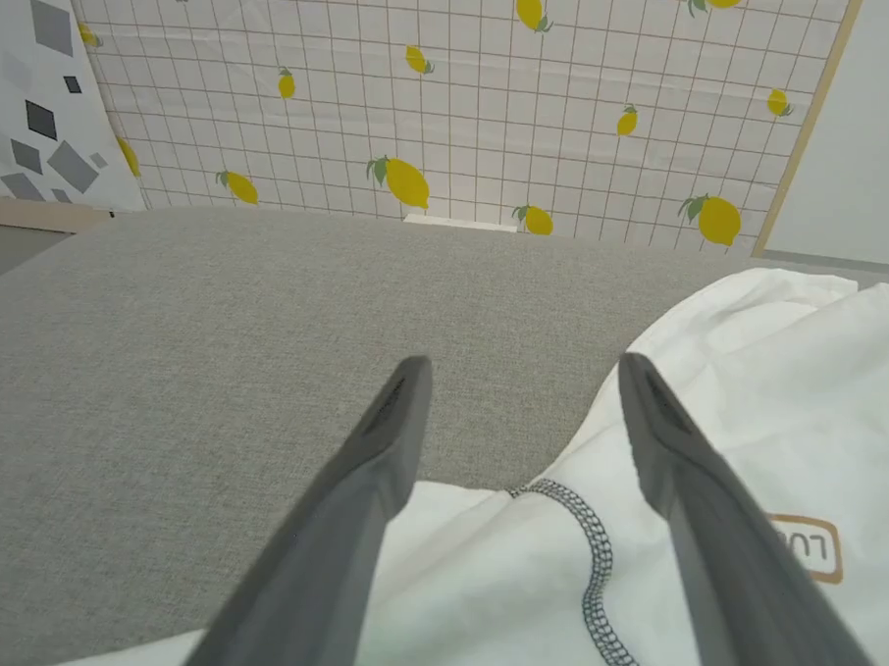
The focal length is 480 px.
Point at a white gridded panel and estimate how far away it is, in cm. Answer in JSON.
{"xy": [472, 98], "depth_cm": 81.5}
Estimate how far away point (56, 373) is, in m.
0.244
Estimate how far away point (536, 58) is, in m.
0.769
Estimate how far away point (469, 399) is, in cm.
24.3
